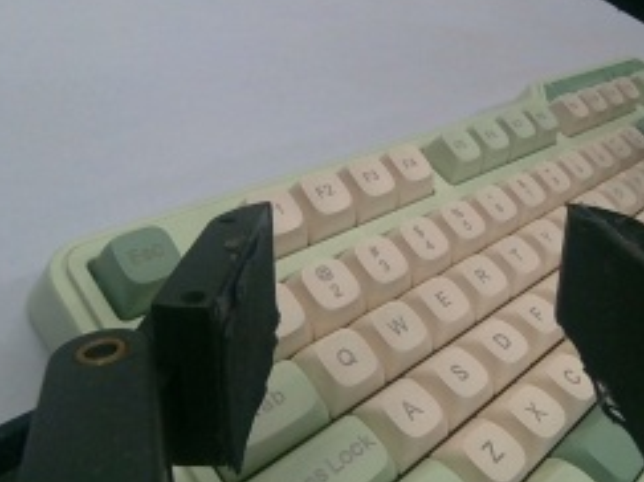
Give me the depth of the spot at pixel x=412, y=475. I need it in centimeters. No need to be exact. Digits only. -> 12
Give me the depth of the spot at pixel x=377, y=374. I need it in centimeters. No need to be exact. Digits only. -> 14
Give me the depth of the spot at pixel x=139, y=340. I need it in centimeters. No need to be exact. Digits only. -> 7
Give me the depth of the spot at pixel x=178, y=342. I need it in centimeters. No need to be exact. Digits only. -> 7
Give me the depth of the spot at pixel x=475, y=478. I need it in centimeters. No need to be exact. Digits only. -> 13
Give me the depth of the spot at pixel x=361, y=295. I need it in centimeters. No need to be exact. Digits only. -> 15
